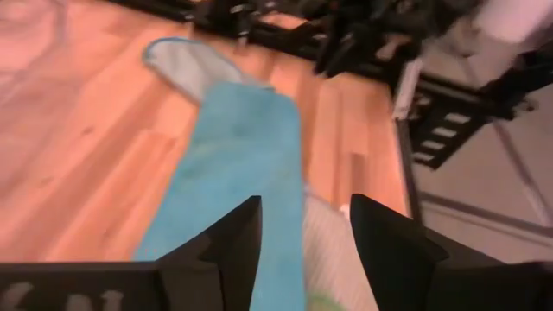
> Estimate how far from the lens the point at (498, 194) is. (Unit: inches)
67.2 inches.
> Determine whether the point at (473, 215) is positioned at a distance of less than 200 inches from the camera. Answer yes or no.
Yes.
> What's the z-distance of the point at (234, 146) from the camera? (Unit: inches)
14.7 inches.
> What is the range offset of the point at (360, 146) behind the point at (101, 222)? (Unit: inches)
6.4 inches.
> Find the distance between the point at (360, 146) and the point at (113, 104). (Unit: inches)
14.2 inches.
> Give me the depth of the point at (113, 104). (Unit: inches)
14.8 inches.
